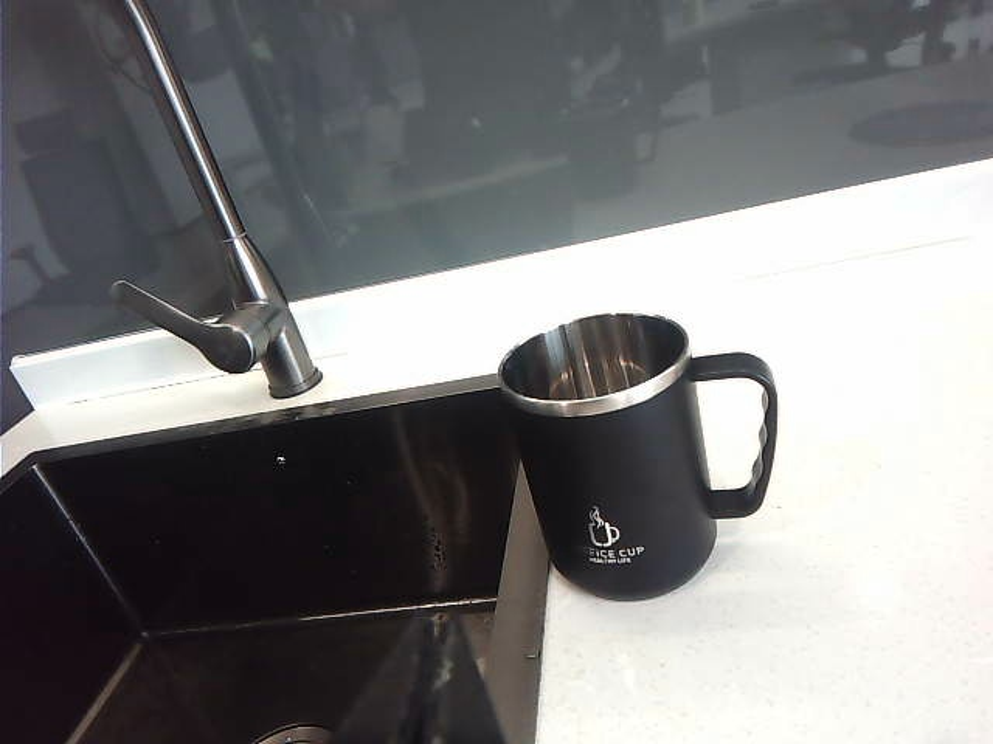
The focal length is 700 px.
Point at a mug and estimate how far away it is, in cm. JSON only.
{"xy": [612, 461], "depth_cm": 27.9}
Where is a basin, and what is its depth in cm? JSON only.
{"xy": [264, 577], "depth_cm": 62.8}
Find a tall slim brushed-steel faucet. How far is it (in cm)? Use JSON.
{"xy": [259, 332], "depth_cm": 55.9}
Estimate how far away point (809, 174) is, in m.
0.573
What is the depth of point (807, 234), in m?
0.577
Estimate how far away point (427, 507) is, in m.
0.574
